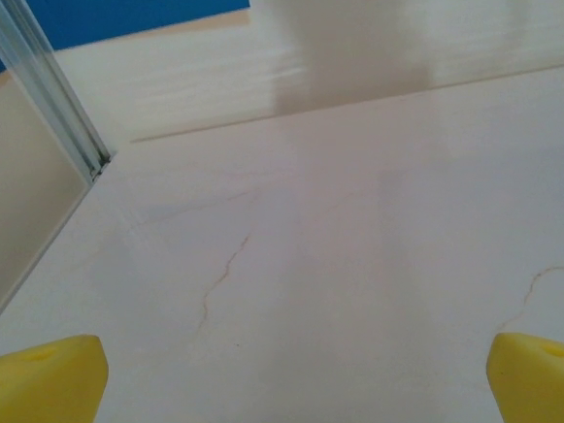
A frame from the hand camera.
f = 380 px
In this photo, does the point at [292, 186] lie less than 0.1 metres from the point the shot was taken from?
Nope
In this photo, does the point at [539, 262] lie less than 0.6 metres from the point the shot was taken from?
Yep
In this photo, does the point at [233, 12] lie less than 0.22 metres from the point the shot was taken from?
Nope
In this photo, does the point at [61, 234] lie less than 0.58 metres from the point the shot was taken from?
Yep
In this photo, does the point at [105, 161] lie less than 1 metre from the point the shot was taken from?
Yep
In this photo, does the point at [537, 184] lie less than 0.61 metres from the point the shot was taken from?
Yep
